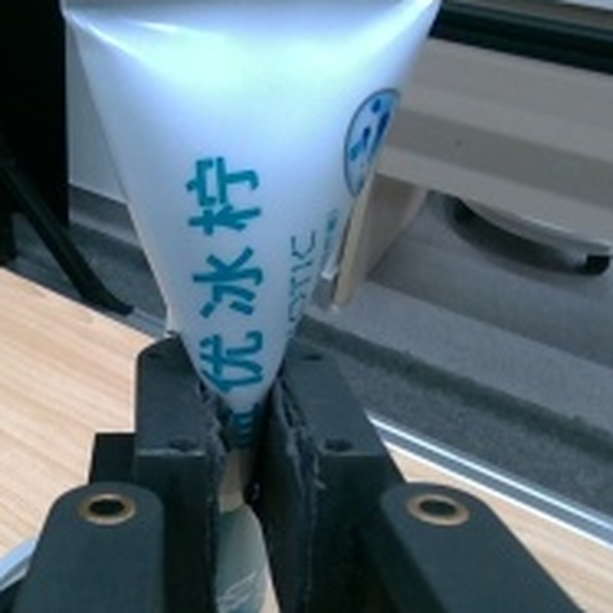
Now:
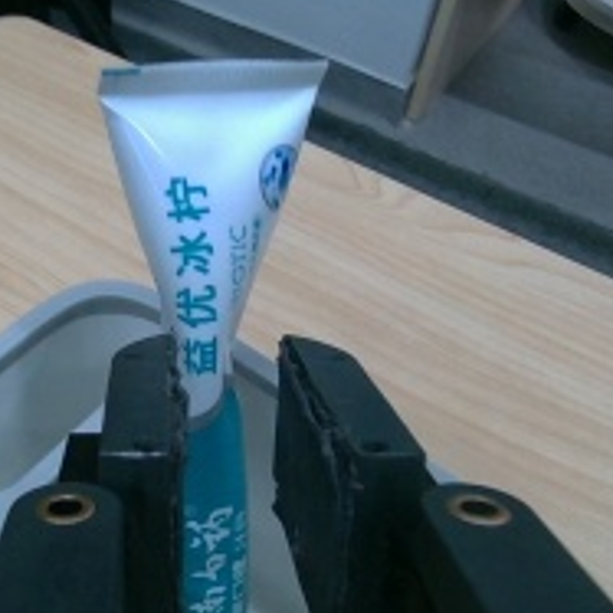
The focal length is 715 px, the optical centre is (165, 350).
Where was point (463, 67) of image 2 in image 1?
[380, 257]
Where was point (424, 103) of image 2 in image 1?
[349, 289]
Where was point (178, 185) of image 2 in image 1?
moved
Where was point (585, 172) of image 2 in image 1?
[494, 347]
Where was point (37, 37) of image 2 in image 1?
[6, 284]
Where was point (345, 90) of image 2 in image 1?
hidden
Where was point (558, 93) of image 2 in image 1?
[465, 278]
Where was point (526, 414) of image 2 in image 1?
hidden
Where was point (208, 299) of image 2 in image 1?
moved
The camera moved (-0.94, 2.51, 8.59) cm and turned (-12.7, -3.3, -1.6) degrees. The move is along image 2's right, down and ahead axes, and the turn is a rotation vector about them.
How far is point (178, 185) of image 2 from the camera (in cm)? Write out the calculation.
In image 1: it moved, so can't triangulate
Estimated depth ≈ 11.6 cm
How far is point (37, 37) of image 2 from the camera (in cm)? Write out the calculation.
In image 1: (6, 284)
Lens distortion: small
Corrected for the turn = (6, 284) rotated by (12.7, 3.3, 1.6) degrees = (47, 116)
Shift in y = 116 − 37 = 79 px
Pixels from centre = 116 − 350 = -234 px
Depth = (focal length × move down − pixels from centre × move ahead) ÷ shift = (715 × 2.51 − (-234) × 8.59) ÷ 79 = (1794.65 − (-2010.06)) ÷ 79 = 3804.71 ÷ 79 = 48.2 cm
